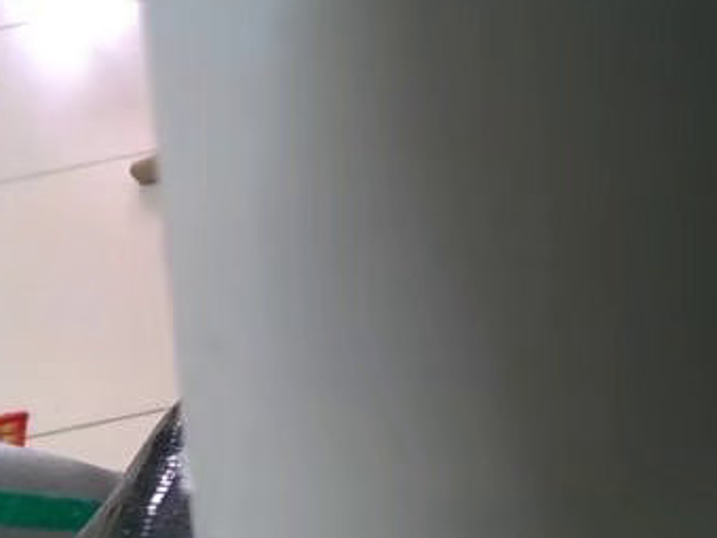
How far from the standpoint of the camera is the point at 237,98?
0.185 feet

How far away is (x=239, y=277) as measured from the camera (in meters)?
0.059

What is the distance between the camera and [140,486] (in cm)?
7.3

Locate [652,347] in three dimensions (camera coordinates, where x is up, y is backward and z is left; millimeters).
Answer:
(-5, -51, -18)

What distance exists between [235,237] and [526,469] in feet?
0.081

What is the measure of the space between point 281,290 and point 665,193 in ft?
0.081

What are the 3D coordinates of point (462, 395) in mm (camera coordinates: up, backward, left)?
(-8, -53, -6)

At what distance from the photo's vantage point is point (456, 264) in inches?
2.01

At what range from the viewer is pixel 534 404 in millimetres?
52

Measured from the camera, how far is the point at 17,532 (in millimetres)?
301

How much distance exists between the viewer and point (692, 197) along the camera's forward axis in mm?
49

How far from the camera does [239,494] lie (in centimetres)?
6.2

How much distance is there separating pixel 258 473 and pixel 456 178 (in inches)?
1.02

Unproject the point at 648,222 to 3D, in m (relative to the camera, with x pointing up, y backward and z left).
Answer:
(0.003, -0.049, -0.017)

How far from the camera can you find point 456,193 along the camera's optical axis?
0.050 metres
